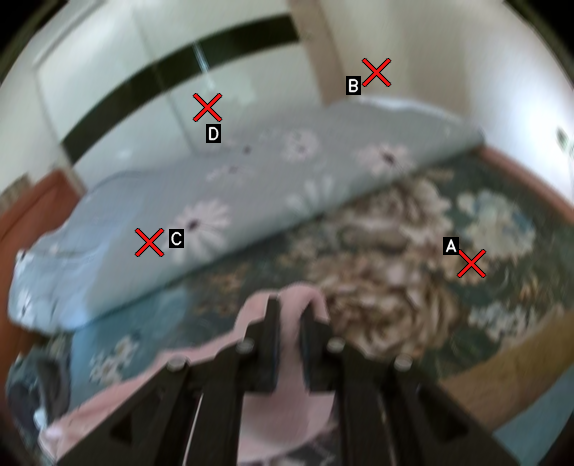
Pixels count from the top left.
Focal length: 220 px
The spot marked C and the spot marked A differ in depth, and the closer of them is the spot marked A.
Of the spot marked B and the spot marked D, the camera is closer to the spot marked D.
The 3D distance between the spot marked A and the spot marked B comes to 192.4 centimetres.
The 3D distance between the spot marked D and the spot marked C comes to 100.5 centimetres.
